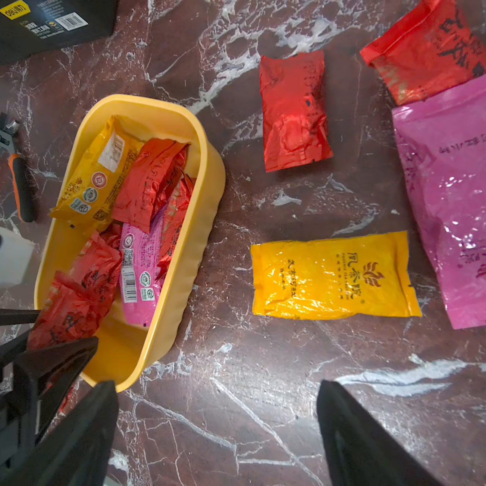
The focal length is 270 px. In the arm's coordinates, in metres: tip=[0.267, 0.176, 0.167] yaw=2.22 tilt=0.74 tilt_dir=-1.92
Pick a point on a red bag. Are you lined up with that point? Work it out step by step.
Red bag: at (294, 111)
Spot straight below the gripper: (297, 327)
Offset right in the picture ~ 0.011 m
Offset up in the picture ~ 0.161 m
Picture right, in the arm's axes = (cos(yaw), sin(yaw)) = (cos(2.22), sin(2.22)) = (-0.605, 0.797)
Picture up, in the arm's axes = (-sin(yaw), cos(yaw)) = (-0.797, -0.605)
Move = offset right * picture right + offset up * picture up = 0.011 * (-0.605, 0.797) + 0.161 * (-0.797, -0.605) = (-0.135, -0.089) m
Target = tip + move = (0.267, 0.176) + (-0.135, -0.089) = (0.132, 0.087) m
Length of the move = sqrt((-0.135)**2 + (-0.089)**2) = 0.162 m
Lined up (within 0.02 m)? 0.162 >= 0.02, so no
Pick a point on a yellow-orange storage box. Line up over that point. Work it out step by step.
Yellow-orange storage box: at (199, 235)
Spot straight below the gripper: (297, 327)
Offset right in the picture ~ -0.077 m
Offset up in the picture ~ 0.074 m
Picture right, in the arm's axes = (cos(yaw), sin(yaw)) = (cos(2.22), sin(2.22)) = (-0.605, 0.797)
Picture up, in the arm's axes = (-sin(yaw), cos(yaw)) = (-0.797, -0.605)
Move = offset right * picture right + offset up * picture up = -0.077 * (-0.605, 0.797) + 0.074 * (-0.797, -0.605) = (-0.012, -0.106) m
Target = tip + move = (0.267, 0.176) + (-0.012, -0.106) = (0.255, 0.070) m
Length of the move = sqrt((-0.012)**2 + (-0.106)**2) = 0.107 m
Already lined up (within 0.02 m)? 0.107 >= 0.02, so no
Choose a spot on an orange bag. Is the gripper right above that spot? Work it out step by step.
Orange bag: at (332, 276)
Spot straight below the gripper: (297, 327)
Offset right in the picture ~ 0.032 m
Offset up in the picture ~ 0.040 m
Picture right, in the arm's axes = (cos(yaw), sin(yaw)) = (cos(2.22), sin(2.22)) = (-0.605, 0.797)
Picture up, in the arm's axes = (-sin(yaw), cos(yaw)) = (-0.797, -0.605)
Move = offset right * picture right + offset up * picture up = 0.032 * (-0.605, 0.797) + 0.040 * (-0.797, -0.605) = (-0.051, 0.001) m
Target = tip + move = (0.267, 0.176) + (-0.051, 0.001) = (0.216, 0.177) m
Length of the move = sqrt((-0.051)**2 + 0.001**2) = 0.051 m
Lined up (within 0.02 m)? 0.051 >= 0.02, so no
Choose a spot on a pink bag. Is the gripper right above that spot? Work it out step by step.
Pink bag: at (478, 201)
Spot straight below the gripper: (297, 327)
Offset right in the picture ~ 0.112 m
Offset up in the picture ~ 0.080 m
Picture right, in the arm's axes = (cos(yaw), sin(yaw)) = (cos(2.22), sin(2.22)) = (-0.605, 0.797)
Picture up, in the arm's axes = (-sin(yaw), cos(yaw)) = (-0.797, -0.605)
Move = offset right * picture right + offset up * picture up = 0.112 * (-0.605, 0.797) + 0.080 * (-0.797, -0.605) = (-0.132, 0.041) m
Target = tip + move = (0.267, 0.176) + (-0.132, 0.041) = (0.135, 0.217) m
Length of the move = sqrt((-0.132)**2 + 0.041**2) = 0.138 m
Lined up (within 0.02 m)? 0.138 >= 0.02, so no
